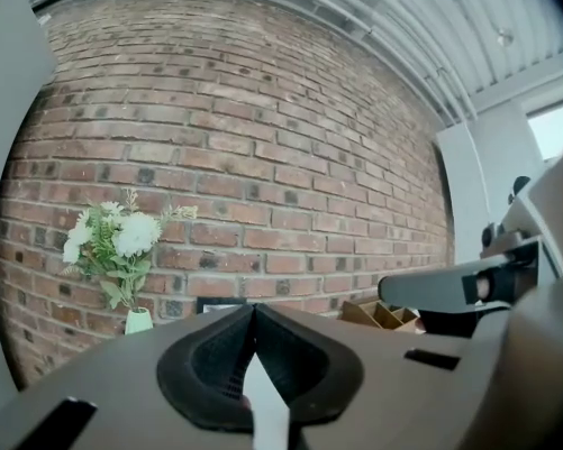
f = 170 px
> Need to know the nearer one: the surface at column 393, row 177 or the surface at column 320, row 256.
the surface at column 320, row 256
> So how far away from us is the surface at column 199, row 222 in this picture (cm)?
33.9 cm
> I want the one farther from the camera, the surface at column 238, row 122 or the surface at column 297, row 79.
the surface at column 297, row 79
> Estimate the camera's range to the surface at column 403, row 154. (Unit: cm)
77.8 cm
